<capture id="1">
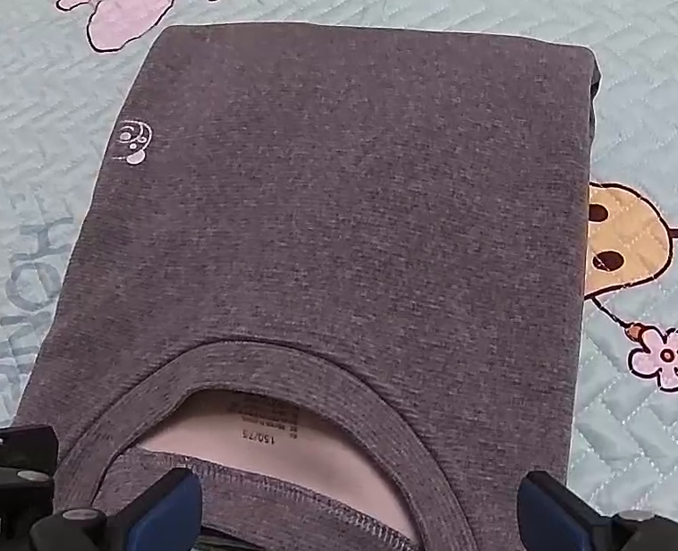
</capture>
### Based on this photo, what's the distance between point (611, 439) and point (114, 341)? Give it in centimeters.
That's roughly 20.7 centimetres.

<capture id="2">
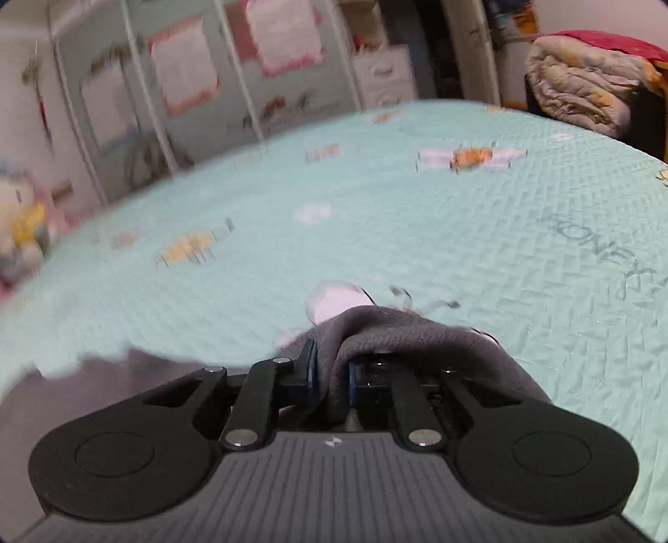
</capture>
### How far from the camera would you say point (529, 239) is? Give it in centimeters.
22.0 centimetres.

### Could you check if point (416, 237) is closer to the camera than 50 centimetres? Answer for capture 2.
Yes

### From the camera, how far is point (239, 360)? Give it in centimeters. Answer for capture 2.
About 20.2 centimetres.

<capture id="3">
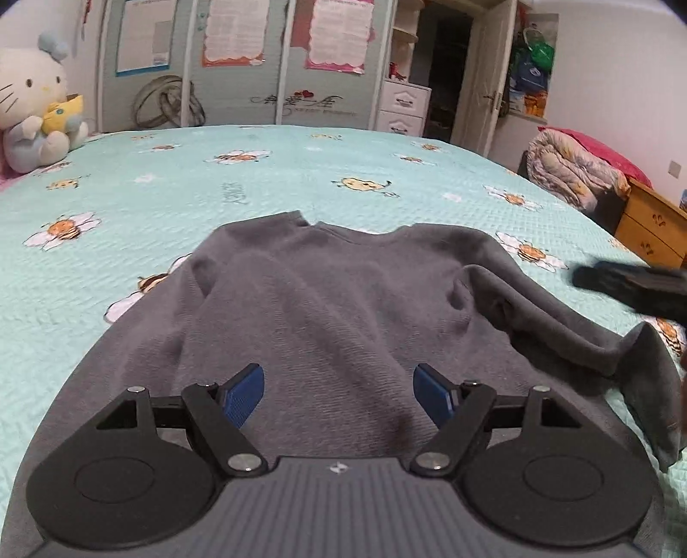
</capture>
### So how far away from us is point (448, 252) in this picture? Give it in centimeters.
It's about 39.2 centimetres away.

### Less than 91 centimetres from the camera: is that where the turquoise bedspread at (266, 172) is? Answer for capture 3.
Yes

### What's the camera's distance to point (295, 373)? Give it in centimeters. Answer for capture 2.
I'd say 9.1 centimetres.

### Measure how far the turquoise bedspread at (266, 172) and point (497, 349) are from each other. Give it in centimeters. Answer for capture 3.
Roughly 60.1 centimetres in a straight line.

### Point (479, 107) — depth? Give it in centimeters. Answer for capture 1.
Roughly 26.7 centimetres.

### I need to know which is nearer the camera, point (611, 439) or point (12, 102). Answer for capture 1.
Point (611, 439), I think.

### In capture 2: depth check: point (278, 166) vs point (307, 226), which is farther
I think point (278, 166).

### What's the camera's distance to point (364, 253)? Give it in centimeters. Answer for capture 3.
Roughly 37.6 centimetres.

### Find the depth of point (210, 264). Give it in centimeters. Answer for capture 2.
That's 34.1 centimetres.

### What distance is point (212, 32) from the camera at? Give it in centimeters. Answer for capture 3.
Looks like 148.2 centimetres.

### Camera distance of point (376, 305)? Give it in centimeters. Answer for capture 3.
29.1 centimetres.

